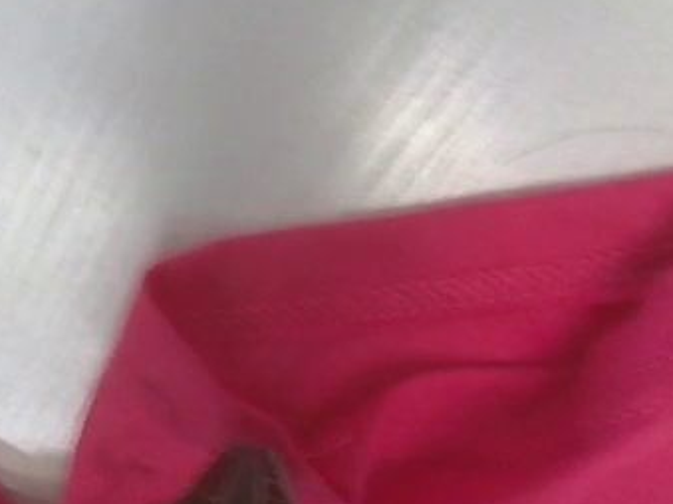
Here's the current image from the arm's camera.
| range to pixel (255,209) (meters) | 0.14 |
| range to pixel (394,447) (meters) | 0.15 |
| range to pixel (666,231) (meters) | 0.15 |
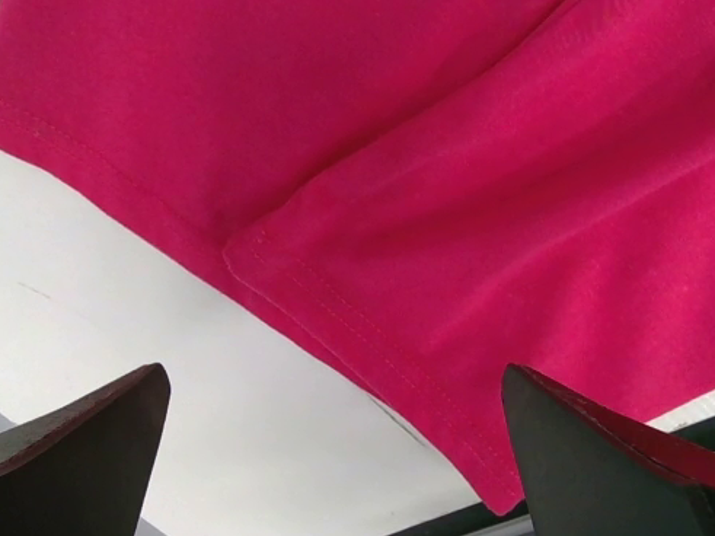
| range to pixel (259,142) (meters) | 0.19 |
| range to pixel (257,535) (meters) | 0.33 |
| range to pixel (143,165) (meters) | 0.21 |
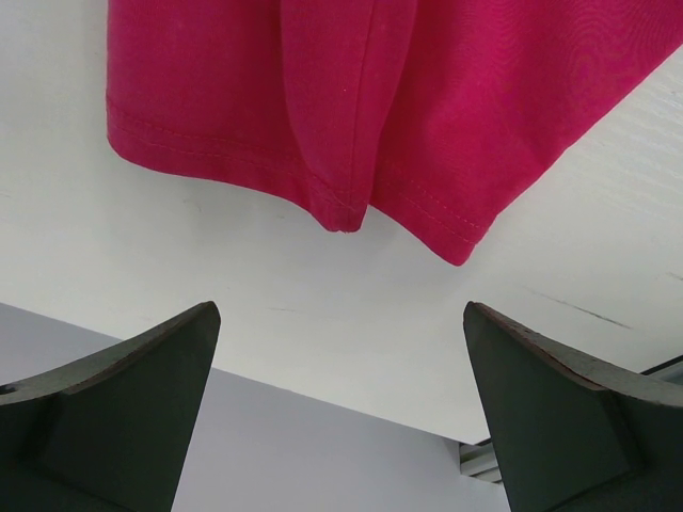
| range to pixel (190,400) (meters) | 0.12 |
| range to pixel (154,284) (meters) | 0.26 |
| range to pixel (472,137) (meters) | 0.14 |
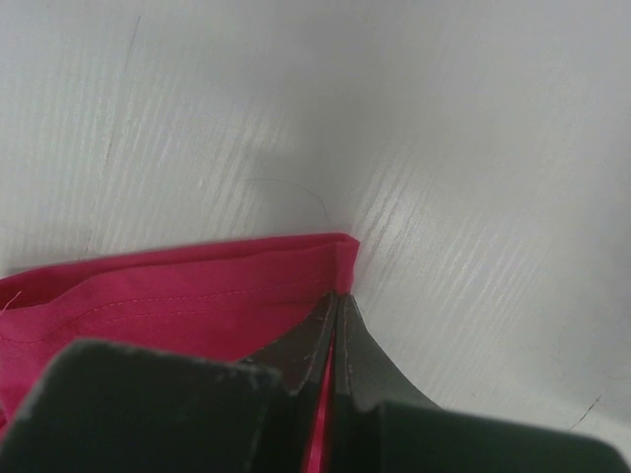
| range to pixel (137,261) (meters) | 0.14 |
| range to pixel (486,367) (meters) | 0.17 |
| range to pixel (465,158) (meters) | 0.14 |
